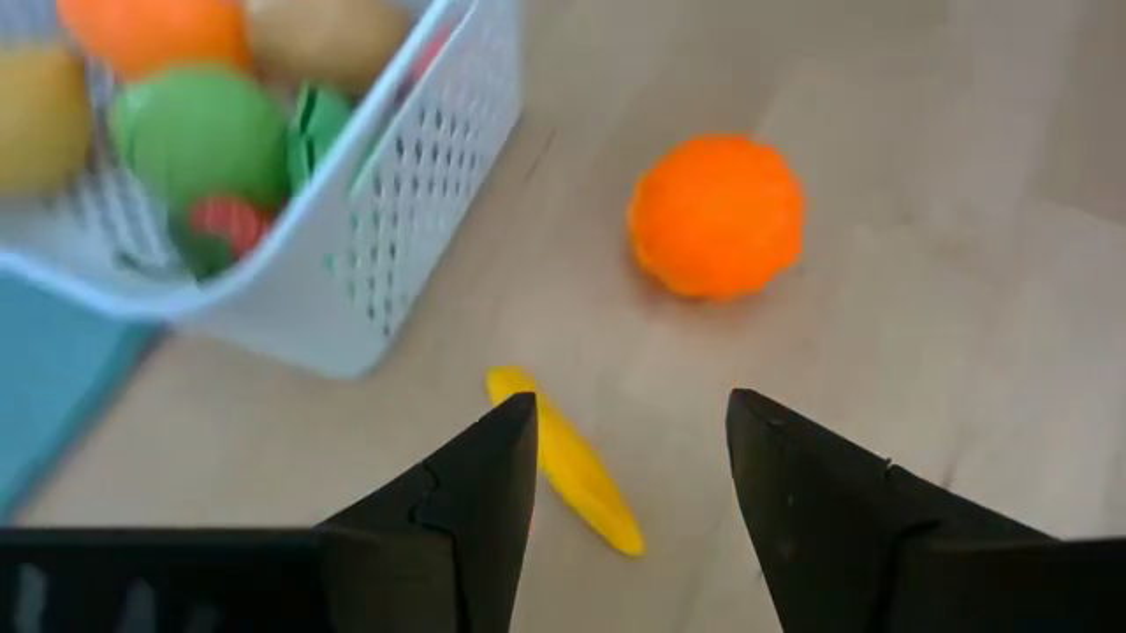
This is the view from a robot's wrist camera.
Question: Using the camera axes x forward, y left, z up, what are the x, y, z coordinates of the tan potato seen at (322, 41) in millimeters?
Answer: [188, 82, 94]

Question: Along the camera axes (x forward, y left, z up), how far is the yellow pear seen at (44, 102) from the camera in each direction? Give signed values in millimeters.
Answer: [179, 167, 70]

